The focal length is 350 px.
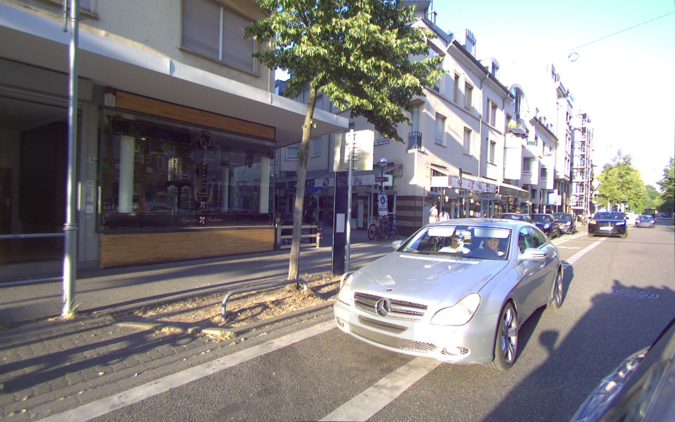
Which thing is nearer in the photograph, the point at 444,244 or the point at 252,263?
the point at 444,244

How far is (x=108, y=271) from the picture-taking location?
6.91m

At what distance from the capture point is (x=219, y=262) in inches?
332

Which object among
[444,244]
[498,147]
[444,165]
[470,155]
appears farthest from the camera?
[498,147]

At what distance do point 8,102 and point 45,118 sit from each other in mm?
1478

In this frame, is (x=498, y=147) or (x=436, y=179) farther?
(x=498, y=147)

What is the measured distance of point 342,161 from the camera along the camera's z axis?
7149mm

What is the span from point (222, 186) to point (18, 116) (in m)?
6.57

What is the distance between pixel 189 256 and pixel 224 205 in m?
5.72

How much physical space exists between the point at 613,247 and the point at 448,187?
26.1ft

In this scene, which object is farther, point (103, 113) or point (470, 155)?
point (470, 155)

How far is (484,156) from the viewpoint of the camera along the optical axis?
24421 millimetres

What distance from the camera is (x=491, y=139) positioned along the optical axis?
2533 cm

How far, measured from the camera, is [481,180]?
20290mm

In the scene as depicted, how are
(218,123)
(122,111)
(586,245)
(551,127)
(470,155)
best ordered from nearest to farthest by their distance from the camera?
1. (122,111)
2. (218,123)
3. (586,245)
4. (470,155)
5. (551,127)

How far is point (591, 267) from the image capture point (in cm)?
915

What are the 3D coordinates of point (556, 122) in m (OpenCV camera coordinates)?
(28.60, -10.41, 44.59)

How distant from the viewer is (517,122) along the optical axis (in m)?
28.5

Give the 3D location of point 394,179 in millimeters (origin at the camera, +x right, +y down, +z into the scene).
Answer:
(3280, -1415, 18592)

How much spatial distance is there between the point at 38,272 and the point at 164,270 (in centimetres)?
212

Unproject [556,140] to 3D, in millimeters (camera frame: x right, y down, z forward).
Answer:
(28270, -8093, 44077)

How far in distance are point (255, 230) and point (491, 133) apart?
69.9 feet

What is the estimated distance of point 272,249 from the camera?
10.4 metres
